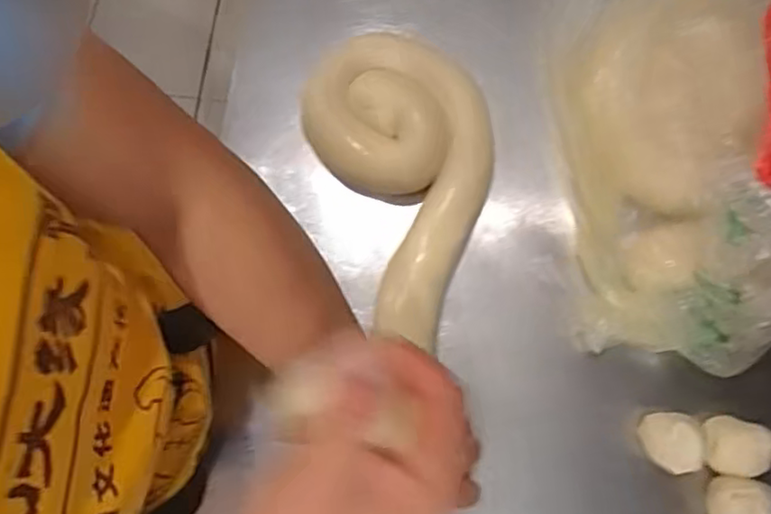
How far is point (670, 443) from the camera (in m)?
0.516
